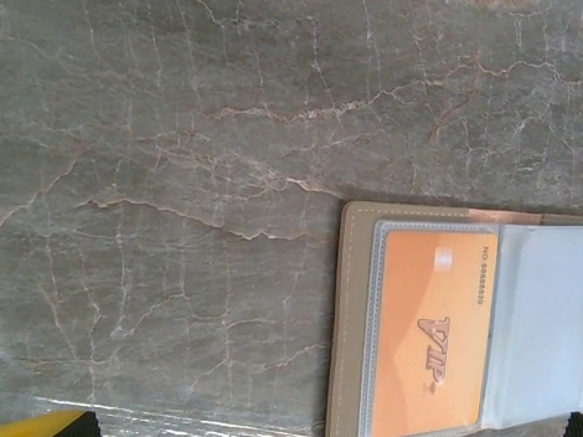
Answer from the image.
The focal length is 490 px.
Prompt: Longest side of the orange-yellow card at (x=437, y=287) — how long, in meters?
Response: around 0.085 m

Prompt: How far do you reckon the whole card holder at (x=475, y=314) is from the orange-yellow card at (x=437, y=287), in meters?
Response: around 0.025 m

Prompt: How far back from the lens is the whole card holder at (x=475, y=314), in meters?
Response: around 0.209 m

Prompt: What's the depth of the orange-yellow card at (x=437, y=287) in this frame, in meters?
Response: around 0.199 m

